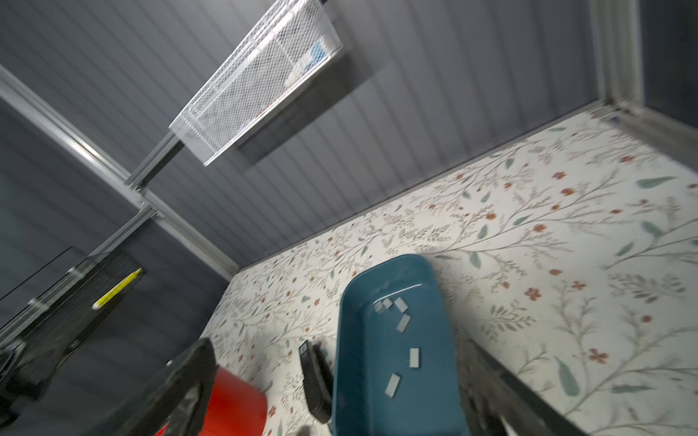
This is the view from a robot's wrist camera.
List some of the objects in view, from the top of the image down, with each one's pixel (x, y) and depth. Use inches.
- white wire mesh basket: [294, 40], 16.4 in
- small white block: [414, 352], 13.6 in
- blue plastic tray: [388, 381], 13.7 in
- red container: [235, 408], 15.9 in

